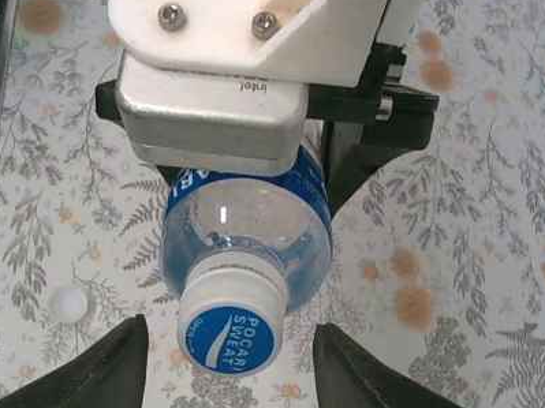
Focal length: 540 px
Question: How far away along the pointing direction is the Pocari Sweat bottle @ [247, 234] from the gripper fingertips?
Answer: Still 36 millimeters.

